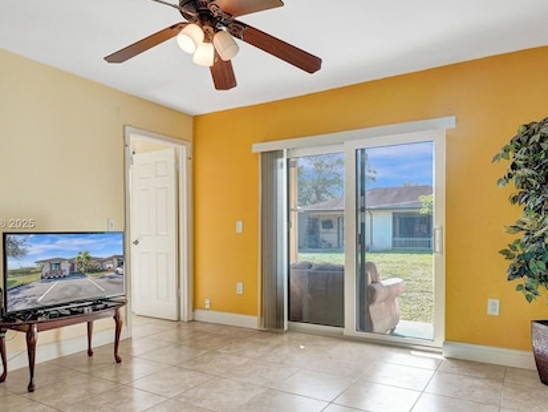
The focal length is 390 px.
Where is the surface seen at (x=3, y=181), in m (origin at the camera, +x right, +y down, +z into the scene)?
(-2.16, -0.19, 3.23)

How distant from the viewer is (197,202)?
16.3 ft

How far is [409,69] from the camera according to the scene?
355 cm

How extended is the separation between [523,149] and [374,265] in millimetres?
1692

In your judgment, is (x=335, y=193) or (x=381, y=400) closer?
(x=381, y=400)

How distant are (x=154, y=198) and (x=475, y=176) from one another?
3750 millimetres

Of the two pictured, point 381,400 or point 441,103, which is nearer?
point 381,400

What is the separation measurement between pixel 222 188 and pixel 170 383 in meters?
2.48

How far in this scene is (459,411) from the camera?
7.49ft

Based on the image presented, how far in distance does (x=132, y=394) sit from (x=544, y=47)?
158 inches

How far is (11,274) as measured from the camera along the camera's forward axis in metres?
2.81

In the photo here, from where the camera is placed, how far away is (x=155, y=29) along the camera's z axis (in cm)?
291

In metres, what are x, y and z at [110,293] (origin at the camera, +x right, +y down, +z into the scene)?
(-1.41, 0.76, 3.40)

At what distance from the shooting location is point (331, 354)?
342 cm

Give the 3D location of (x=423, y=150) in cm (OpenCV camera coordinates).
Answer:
(139, -50, 356)

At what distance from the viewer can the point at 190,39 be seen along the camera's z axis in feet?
6.94

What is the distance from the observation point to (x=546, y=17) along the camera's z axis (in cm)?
263

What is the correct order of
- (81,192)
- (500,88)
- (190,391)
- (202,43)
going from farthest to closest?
(81,192) > (500,88) > (190,391) > (202,43)

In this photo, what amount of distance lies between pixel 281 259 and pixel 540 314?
2450mm

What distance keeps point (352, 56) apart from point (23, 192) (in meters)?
2.97

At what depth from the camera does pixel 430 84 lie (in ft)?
11.5

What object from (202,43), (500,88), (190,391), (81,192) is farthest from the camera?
(81,192)

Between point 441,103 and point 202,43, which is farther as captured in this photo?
point 441,103
